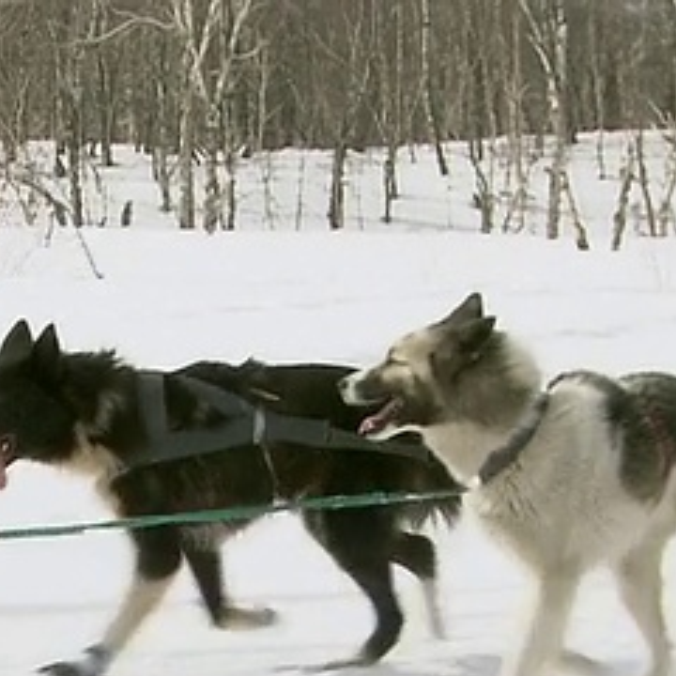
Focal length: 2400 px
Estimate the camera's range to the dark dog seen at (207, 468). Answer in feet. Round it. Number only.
15
